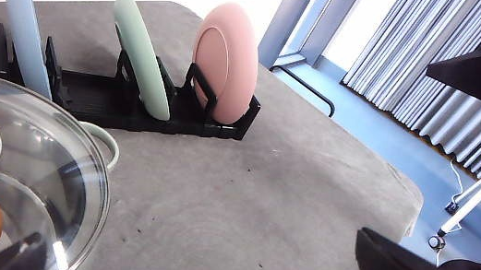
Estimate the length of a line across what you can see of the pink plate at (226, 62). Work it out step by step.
Physical span ≈ 19.2 cm
Opposite edges: (225, 4), (225, 123)
Apparent span = 123 − 4 = 119 px
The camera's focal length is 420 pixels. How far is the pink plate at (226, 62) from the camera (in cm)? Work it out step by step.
Distance = focal length × physical span / apparent span = 420 × 19.2 / 119 = 67.8 cm
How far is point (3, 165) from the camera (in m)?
0.425
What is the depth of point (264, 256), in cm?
56.6
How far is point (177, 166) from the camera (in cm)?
63.8
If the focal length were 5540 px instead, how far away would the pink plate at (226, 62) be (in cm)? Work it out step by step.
Distance = focal length × physical span / apparent span = 5540 × 19.2 / 119 = 893.8 cm
